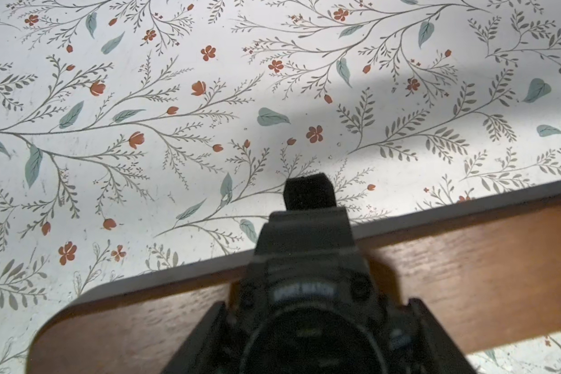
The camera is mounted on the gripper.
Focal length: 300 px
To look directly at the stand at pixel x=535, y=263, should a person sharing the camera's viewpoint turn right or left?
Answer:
right
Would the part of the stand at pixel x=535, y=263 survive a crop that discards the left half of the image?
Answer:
yes
